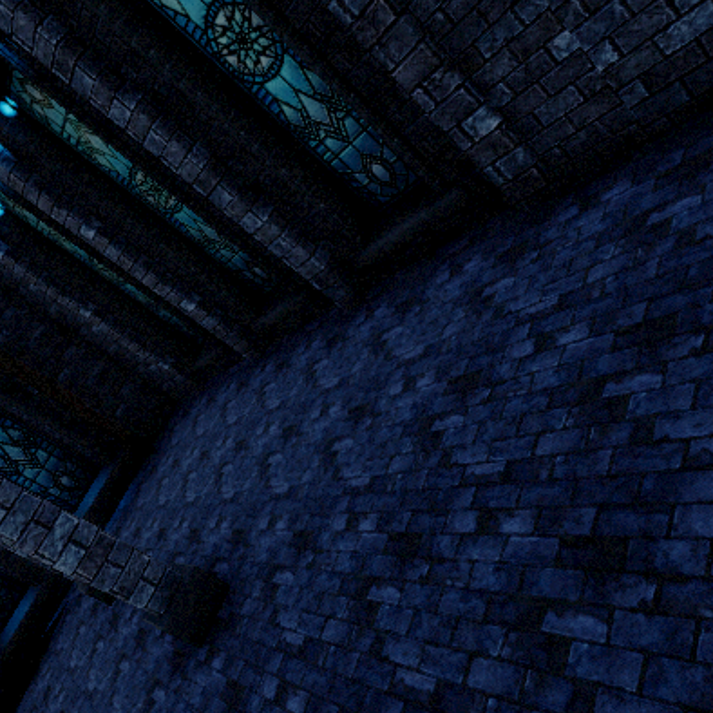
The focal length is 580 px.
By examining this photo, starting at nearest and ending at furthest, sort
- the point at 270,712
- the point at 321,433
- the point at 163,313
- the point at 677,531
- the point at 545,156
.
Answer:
1. the point at 677,531
2. the point at 270,712
3. the point at 545,156
4. the point at 321,433
5. the point at 163,313

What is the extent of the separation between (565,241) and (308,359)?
412cm

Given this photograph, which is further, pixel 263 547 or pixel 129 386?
pixel 129 386

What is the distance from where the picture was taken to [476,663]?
316cm

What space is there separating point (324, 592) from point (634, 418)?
265 cm

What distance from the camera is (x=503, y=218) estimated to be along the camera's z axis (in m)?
6.43

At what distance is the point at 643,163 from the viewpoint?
5.14m

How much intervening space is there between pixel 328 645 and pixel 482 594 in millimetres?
1405

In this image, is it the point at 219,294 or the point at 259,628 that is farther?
the point at 219,294

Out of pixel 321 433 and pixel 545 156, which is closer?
pixel 545 156

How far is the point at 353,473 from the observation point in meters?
5.47

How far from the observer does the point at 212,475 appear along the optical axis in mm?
8628

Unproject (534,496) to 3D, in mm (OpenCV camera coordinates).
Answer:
(1078, 892, 3668)

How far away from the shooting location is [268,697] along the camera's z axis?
426cm

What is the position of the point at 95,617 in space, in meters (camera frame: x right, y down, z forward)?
(-4.45, 4.45, 8.87)

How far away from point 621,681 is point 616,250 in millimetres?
3094

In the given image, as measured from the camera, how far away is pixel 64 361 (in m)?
12.7

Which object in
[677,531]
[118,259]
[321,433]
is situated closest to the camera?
[677,531]

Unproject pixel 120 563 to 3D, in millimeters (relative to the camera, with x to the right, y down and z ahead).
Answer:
(-2379, 2088, 5344)

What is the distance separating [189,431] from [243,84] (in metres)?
6.90

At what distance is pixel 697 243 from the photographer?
13.4ft

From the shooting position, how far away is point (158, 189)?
8.54 metres

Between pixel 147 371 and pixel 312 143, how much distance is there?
26.7ft
